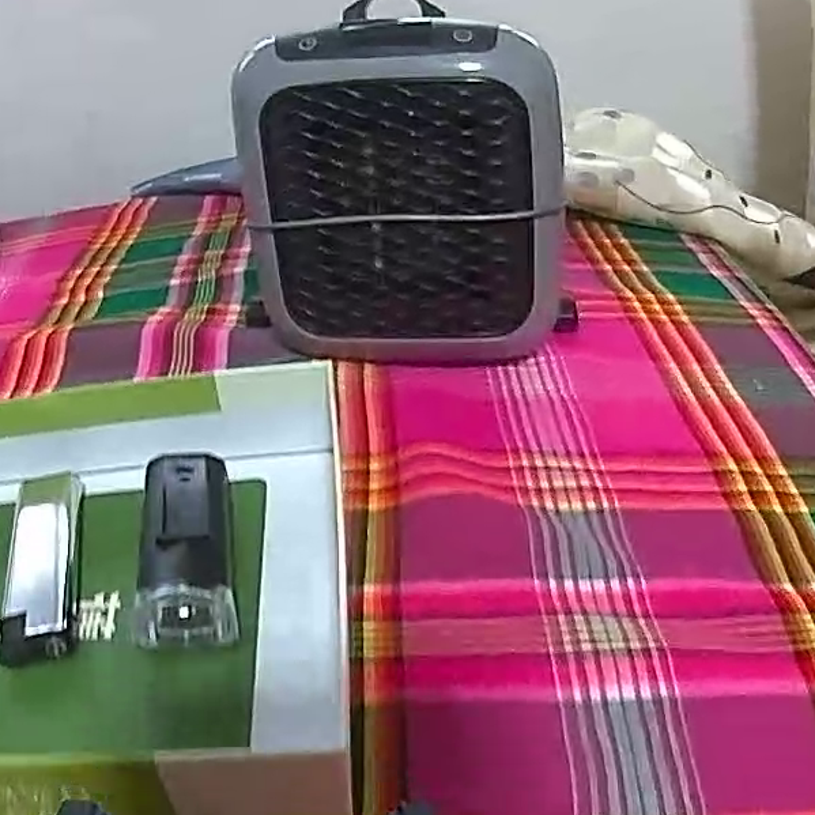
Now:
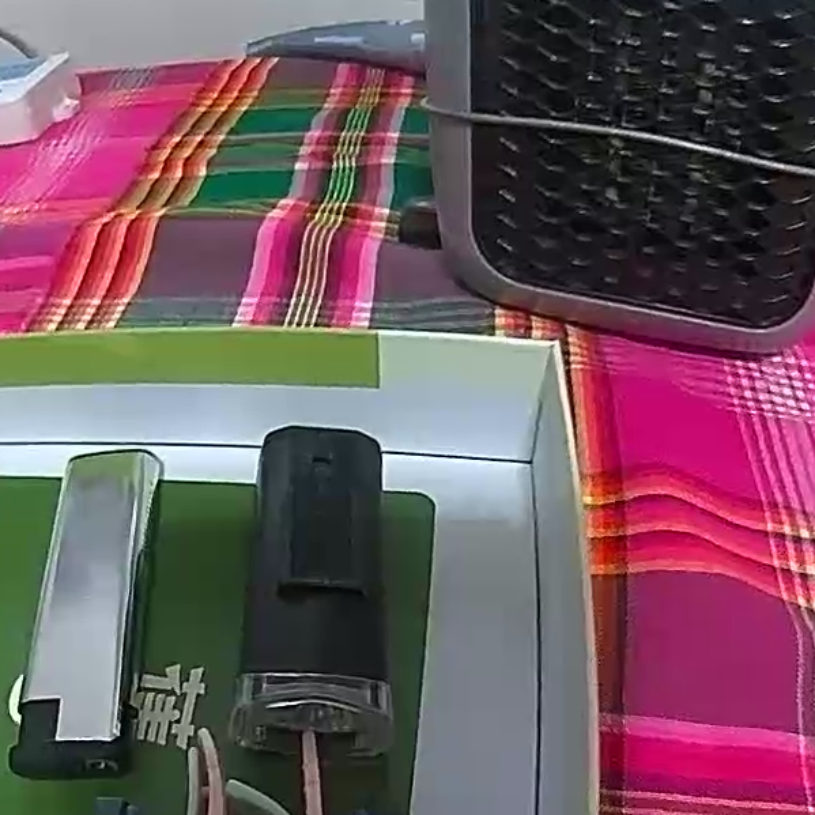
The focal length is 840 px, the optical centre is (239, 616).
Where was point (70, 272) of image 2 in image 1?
[7, 375]
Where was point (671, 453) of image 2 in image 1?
[436, 430]
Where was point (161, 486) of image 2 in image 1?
[84, 497]
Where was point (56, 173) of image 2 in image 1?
out of view
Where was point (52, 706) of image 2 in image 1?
[21, 617]
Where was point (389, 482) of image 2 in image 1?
[234, 476]
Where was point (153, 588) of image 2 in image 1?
[81, 553]
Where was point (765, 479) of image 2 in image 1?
[510, 436]
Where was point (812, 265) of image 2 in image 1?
[530, 284]
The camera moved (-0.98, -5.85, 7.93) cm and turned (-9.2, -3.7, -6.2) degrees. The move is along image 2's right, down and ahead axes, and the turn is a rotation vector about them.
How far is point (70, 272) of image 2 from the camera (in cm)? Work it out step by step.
Same point in image 1: (7, 375)
Lens distortion: too large to triangulate
Depth by eye ~ 25.8 cm
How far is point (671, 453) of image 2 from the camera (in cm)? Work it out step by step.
Same point in image 1: (436, 430)
Lens distortion: too large to triangulate
Depth by eye ~ 17.8 cm
